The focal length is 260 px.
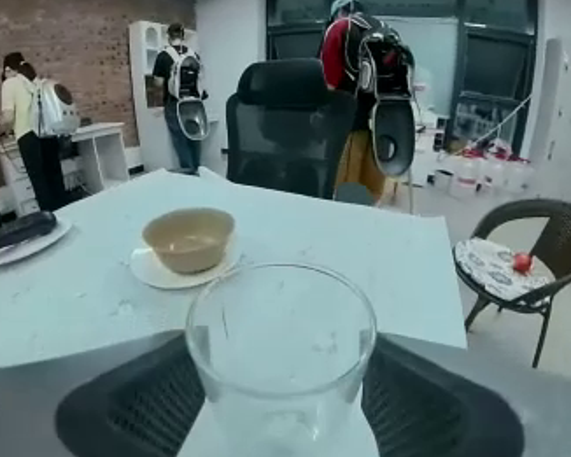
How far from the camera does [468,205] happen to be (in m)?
2.34

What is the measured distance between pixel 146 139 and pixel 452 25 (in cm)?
410.3

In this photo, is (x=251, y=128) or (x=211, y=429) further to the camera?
(x=251, y=128)

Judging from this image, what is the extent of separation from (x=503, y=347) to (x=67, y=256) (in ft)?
5.37

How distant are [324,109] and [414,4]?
3.17 metres

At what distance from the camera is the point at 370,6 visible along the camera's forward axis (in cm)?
263.4

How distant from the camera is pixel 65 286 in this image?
0.913ft

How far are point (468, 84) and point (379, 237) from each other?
11.449ft

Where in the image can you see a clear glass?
[279, 370]

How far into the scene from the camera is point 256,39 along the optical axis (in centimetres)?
308.8

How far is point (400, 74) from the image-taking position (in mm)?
1261

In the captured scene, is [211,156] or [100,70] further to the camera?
[211,156]

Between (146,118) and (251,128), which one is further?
(146,118)

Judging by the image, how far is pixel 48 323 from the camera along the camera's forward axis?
0.740 feet

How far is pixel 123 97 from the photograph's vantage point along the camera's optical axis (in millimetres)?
2740

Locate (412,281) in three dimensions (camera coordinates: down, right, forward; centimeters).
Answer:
(6.4, 15.1, 29.8)

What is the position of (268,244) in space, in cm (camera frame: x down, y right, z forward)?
(2.3, -2.4, 37.8)

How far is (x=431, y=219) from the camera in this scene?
1.426 feet
